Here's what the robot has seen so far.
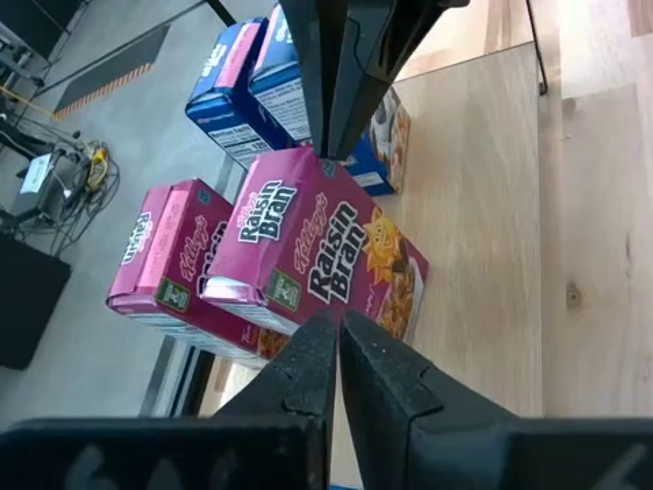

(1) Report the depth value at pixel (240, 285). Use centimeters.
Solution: Around 16.9 cm
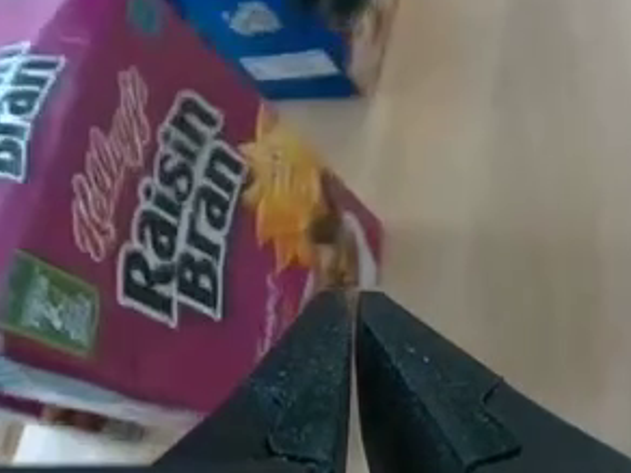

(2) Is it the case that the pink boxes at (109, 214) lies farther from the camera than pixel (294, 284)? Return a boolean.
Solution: False
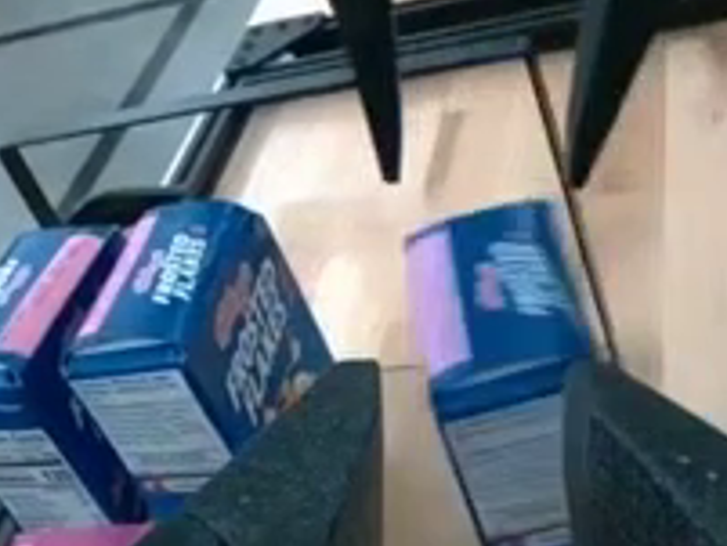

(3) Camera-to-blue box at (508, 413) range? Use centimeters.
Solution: Around 27.2 cm
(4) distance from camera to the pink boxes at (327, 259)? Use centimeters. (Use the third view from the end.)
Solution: Around 19.7 cm
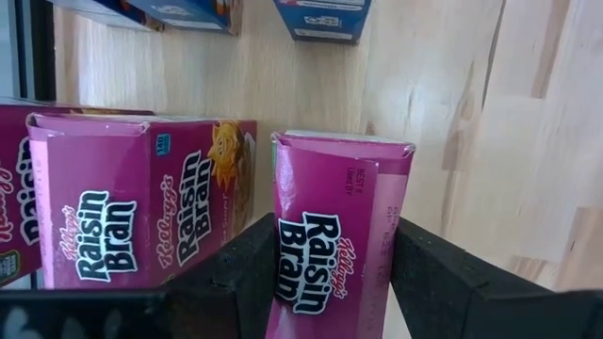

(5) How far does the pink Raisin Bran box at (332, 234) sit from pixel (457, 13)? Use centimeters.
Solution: Around 22.3 cm
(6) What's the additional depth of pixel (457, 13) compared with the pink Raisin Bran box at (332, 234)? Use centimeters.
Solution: Around 13.9 cm
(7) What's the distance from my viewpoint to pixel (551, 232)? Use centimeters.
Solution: Around 24.8 cm
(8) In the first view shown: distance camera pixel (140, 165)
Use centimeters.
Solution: Around 257.8 cm
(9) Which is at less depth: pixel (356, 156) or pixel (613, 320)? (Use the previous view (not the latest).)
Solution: Pixel (613, 320)
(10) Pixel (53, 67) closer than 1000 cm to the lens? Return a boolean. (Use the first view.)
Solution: True
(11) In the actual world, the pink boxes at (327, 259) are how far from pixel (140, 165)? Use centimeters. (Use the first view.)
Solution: Around 267.4 cm
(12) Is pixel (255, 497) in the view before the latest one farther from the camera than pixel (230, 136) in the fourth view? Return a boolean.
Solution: False
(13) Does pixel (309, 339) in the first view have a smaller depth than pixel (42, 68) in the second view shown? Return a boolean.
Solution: True
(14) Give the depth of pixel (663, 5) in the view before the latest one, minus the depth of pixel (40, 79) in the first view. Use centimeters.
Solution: -445.1 cm
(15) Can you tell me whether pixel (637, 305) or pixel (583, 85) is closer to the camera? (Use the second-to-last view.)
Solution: Pixel (583, 85)
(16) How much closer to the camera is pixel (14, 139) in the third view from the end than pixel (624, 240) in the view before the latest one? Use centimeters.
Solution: 44.7 cm
